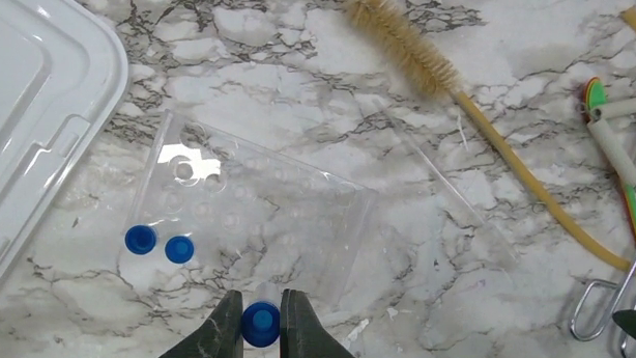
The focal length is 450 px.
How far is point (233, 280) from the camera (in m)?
0.295
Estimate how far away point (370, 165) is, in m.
0.303
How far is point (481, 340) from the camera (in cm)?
32.6
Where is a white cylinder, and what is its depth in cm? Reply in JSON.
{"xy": [600, 130], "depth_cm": 30.5}
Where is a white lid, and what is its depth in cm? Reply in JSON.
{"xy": [2, 56], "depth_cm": 25.1}
